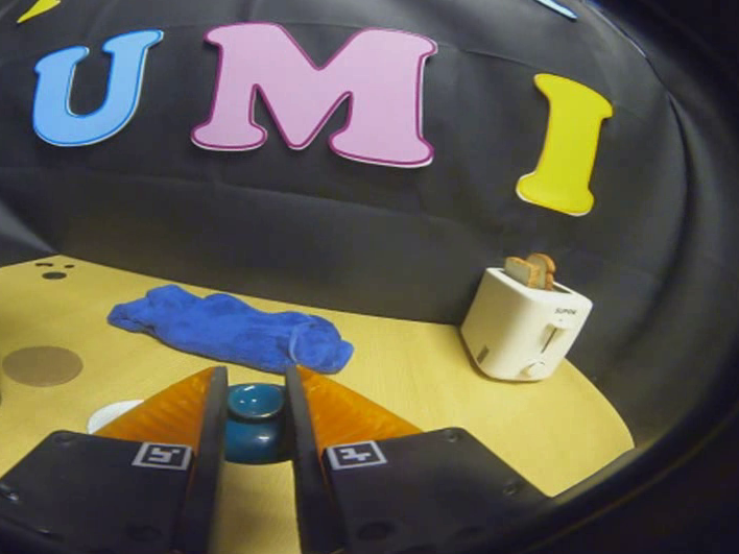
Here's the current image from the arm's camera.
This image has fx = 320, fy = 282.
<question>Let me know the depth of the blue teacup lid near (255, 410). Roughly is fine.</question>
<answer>~4 inches.</answer>
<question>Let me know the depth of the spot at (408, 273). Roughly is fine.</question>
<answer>~22 inches.</answer>
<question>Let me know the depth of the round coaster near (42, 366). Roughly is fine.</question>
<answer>~7 inches.</answer>
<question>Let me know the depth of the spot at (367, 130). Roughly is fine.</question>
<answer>~17 inches.</answer>
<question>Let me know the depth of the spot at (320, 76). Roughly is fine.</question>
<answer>~15 inches.</answer>
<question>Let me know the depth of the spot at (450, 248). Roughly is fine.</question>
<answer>~21 inches.</answer>
